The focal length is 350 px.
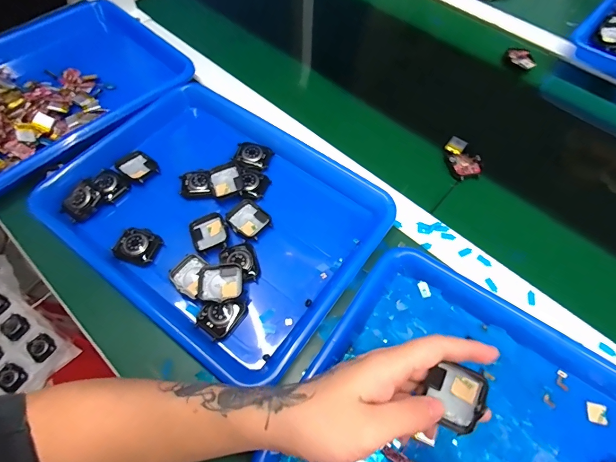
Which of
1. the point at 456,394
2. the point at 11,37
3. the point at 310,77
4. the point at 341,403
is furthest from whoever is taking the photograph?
the point at 310,77

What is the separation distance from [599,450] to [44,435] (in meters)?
0.44

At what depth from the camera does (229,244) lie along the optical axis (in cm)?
37.1

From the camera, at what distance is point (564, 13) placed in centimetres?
61.2

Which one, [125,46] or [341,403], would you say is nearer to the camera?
[341,403]

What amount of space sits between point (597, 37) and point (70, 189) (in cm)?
75.4

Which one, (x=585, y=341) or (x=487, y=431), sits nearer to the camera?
(x=487, y=431)

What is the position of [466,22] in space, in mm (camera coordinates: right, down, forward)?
(275, -359, 608)

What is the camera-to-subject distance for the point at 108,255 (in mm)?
370

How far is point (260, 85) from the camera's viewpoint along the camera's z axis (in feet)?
3.06

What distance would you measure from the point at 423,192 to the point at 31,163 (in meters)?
0.95

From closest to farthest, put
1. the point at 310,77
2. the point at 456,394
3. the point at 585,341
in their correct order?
the point at 456,394 < the point at 585,341 < the point at 310,77

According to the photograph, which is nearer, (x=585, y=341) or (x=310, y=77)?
(x=585, y=341)

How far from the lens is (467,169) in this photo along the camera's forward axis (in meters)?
0.43

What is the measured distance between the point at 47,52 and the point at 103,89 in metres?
0.14

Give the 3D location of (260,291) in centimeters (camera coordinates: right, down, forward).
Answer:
(-4.9, 6.3, 36.3)

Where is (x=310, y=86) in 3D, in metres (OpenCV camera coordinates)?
(0.008, -0.400, 0.976)

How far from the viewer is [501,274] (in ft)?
1.22

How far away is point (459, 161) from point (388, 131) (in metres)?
0.63

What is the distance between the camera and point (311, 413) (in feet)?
0.71

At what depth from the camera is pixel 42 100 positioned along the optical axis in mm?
441

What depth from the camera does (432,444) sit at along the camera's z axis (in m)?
0.29

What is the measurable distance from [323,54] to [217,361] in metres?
0.84
